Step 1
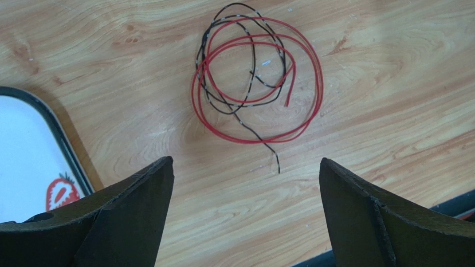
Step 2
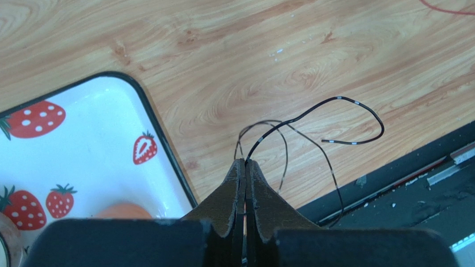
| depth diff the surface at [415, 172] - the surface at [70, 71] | 6 centimetres |
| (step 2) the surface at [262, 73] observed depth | 40 centimetres |
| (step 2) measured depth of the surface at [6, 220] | 32 centimetres |
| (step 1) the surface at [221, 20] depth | 26 centimetres |
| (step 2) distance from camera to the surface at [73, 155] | 37 centimetres |
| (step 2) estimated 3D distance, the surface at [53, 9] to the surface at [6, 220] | 26 centimetres |
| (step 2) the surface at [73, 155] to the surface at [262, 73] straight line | 27 centimetres |
